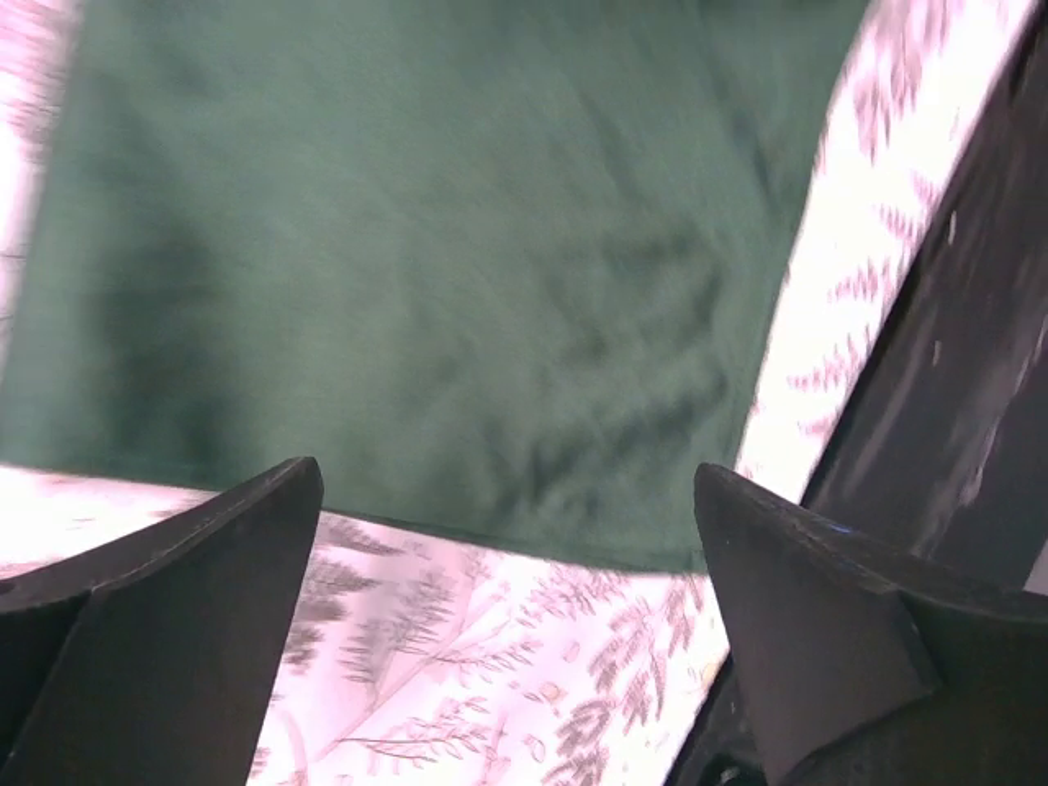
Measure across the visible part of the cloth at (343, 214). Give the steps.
Physical size ~ 24.0 cm
Edges: (51, 163), (776, 291)
Size in the image = sqrt((776 - 51)**2 + (291 - 163)**2) = 736 px
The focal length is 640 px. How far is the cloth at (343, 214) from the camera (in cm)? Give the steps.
Distance = focal length * physical size / size in the image = 640 * 24.0 / 736 = 20.9 cm
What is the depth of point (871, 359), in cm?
25.6
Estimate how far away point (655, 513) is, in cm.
23.7
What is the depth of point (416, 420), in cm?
21.2
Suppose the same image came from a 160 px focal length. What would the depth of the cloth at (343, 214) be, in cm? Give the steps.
Distance = focal length * physical size / size in the image = 160 * 24.0 / 736 = 5.2 cm
